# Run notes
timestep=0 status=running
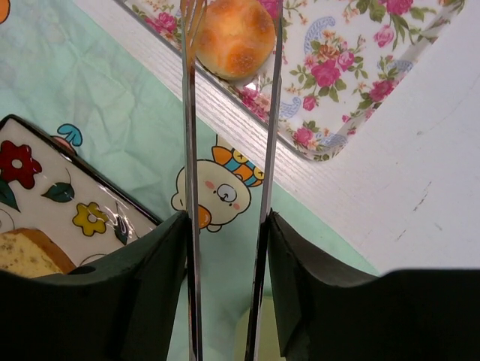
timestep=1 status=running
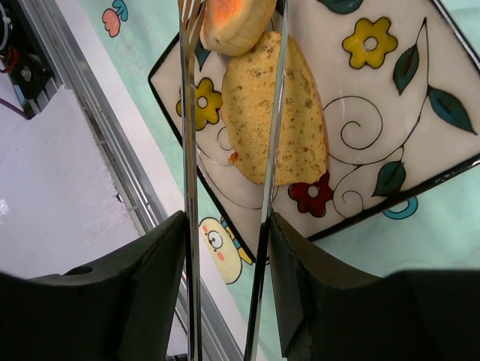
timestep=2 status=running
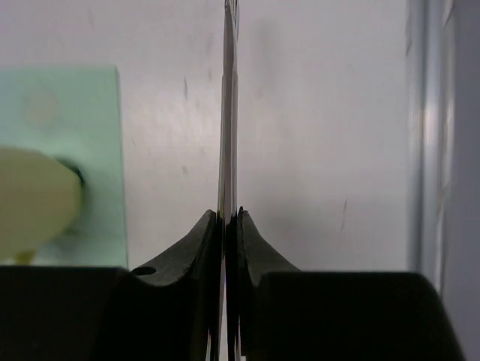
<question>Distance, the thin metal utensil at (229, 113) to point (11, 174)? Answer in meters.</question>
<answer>0.166</answer>
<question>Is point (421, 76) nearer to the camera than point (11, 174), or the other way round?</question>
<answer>point (11, 174)</answer>
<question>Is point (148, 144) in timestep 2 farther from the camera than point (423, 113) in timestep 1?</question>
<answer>Yes</answer>
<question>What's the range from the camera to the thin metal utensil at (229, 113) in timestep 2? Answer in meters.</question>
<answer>0.262</answer>
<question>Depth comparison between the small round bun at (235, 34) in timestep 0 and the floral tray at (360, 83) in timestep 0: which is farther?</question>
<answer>floral tray</answer>
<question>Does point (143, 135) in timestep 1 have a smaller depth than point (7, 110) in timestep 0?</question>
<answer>No</answer>
